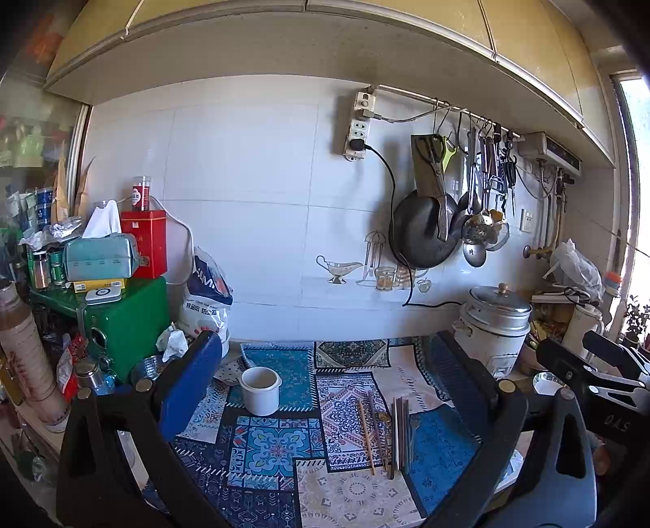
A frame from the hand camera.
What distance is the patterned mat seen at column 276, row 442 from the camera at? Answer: 418 mm.
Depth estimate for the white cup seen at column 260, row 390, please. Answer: 465 mm.
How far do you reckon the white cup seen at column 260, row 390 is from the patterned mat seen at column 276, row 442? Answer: 125 mm.
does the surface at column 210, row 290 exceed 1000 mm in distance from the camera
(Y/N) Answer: N.
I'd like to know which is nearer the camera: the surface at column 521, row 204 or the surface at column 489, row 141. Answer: The surface at column 489, row 141.
